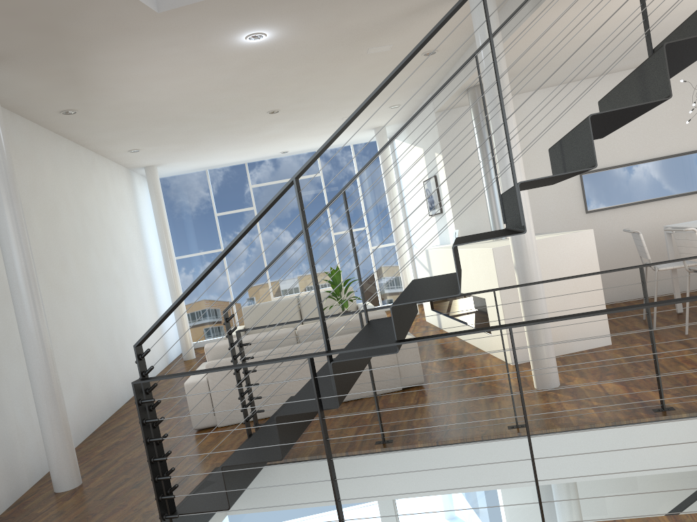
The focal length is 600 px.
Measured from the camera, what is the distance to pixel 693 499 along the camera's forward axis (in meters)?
2.79

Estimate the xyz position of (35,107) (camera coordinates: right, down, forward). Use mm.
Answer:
(-2209, -1193, 4252)

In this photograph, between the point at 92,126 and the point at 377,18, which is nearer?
the point at 377,18

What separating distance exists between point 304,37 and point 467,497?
3.15 meters

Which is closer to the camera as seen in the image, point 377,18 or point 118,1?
point 118,1

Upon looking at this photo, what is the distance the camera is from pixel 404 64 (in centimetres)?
202

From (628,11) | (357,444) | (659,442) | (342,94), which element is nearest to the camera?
(659,442)

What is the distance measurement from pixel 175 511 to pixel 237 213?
21.0ft

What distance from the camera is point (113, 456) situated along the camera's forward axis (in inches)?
152

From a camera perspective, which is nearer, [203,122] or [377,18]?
[377,18]

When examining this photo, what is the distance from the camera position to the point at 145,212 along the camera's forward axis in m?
7.64

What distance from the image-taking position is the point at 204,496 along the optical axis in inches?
96.2

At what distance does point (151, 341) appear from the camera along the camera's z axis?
6760mm

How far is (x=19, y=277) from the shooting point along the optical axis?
3.27 meters

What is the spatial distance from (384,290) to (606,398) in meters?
5.54

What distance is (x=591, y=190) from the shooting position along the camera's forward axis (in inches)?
237

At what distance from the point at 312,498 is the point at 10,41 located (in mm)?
2846

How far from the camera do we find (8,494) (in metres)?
3.27

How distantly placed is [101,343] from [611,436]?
13.3 ft

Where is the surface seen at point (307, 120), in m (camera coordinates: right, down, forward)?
(-0.43, -1.65, 6.35)

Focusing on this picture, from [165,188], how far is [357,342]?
6585mm

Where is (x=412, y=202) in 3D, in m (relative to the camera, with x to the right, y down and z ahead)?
(0.85, -0.99, 8.01)

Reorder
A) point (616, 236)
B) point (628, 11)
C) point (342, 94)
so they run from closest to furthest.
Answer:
1. point (628, 11)
2. point (342, 94)
3. point (616, 236)
